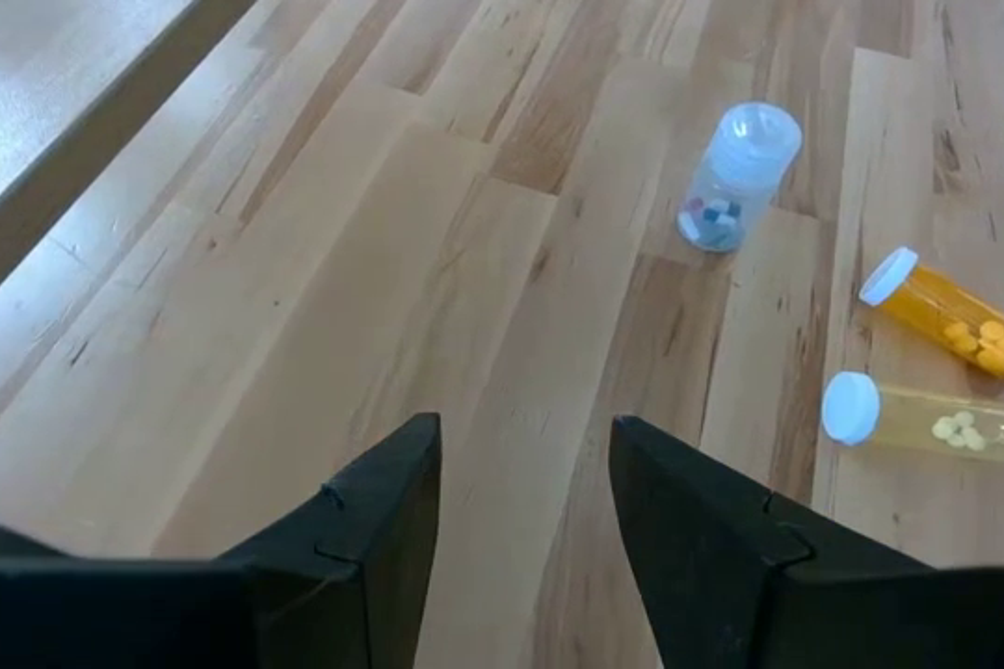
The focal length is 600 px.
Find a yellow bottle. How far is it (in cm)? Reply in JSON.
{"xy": [910, 290], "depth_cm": 24.9}
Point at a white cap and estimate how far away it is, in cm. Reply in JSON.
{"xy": [852, 393], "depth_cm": 22.7}
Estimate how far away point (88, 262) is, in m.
0.28
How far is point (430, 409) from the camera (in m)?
0.24
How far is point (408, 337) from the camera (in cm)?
26.0
